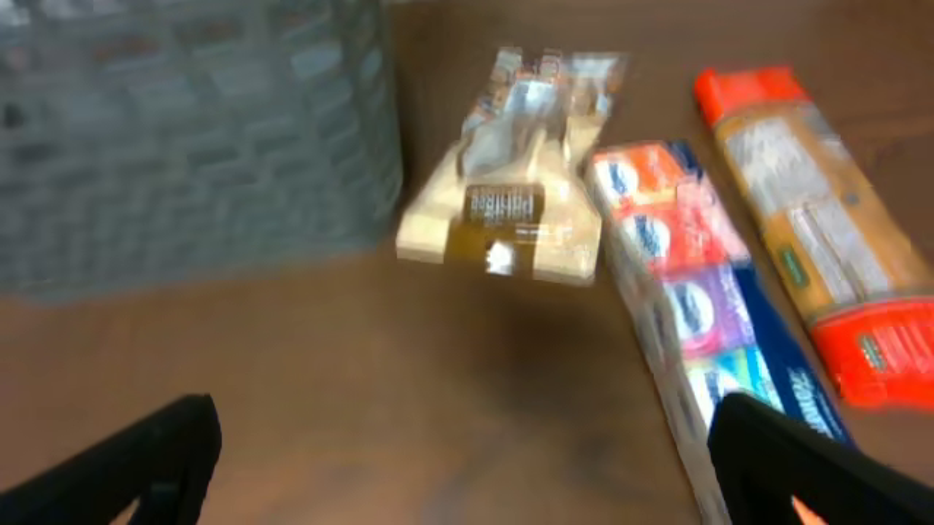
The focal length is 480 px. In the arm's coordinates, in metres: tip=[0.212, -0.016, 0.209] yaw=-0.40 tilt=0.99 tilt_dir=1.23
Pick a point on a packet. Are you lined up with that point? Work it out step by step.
Packet: pixel (854, 271)
Where the gripper would land if lowered vertically: (494, 512)
Gap right in the picture: about 0.237 m
Gap up in the picture: about 0.136 m
Picture right, in the arm's axes = (cos(yaw), sin(yaw)) = (cos(-0.40), sin(-0.40)) = (0.921, -0.389)
Picture up, in the arm's axes = (-sin(yaw), cos(yaw)) = (0.389, 0.921)
Move = gap right * picture right + gap up * picture up = 0.237 * (0.921, -0.389) + 0.136 * (0.389, 0.921) = (0.271, 0.033) m
Target = tip + move = (0.212, -0.016) + (0.271, 0.033) = (0.483, 0.017) m
Distance to move = sqrt(0.271^2 + 0.033^2) = 0.273 m
Lined up (within 0.02 m)? 0.273 >= 0.02, so no
